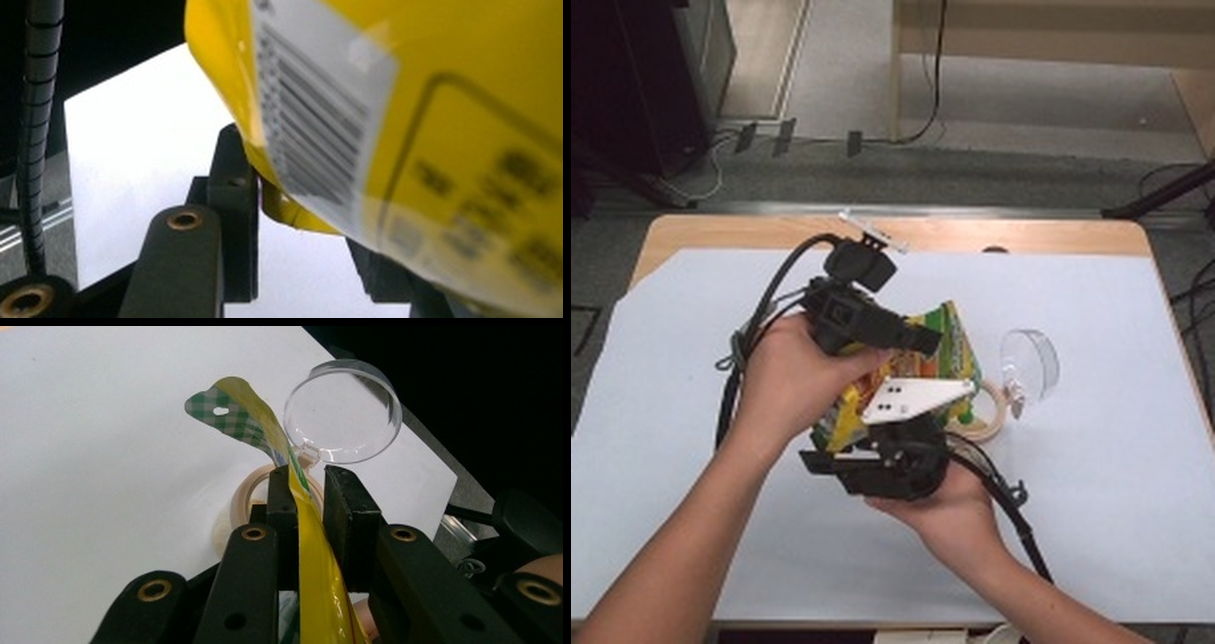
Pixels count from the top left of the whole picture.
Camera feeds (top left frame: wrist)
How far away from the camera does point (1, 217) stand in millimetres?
1195

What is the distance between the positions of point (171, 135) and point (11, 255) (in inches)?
43.52

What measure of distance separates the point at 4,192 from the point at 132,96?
3.893 ft

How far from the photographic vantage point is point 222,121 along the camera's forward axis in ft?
1.026

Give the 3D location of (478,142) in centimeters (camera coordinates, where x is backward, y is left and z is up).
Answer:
(-4.0, -1.9, 0.2)

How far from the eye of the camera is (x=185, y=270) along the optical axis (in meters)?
0.062

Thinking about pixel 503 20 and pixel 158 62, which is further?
pixel 158 62

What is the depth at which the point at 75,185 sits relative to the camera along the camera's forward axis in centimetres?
31.2

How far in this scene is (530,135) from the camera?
37 millimetres

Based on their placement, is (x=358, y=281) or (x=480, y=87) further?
(x=358, y=281)

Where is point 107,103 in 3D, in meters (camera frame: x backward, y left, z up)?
(-0.364, 0.153, 0.049)

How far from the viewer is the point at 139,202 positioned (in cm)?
28.4

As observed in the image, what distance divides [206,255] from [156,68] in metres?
0.340

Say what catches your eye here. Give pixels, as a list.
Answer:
- barcode (315, 117)

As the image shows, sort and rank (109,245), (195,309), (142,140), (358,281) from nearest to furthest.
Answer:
(195,309), (358,281), (109,245), (142,140)

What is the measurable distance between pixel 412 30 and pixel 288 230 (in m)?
0.211

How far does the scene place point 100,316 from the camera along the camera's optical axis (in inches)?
2.56

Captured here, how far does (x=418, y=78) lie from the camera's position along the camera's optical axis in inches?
1.61
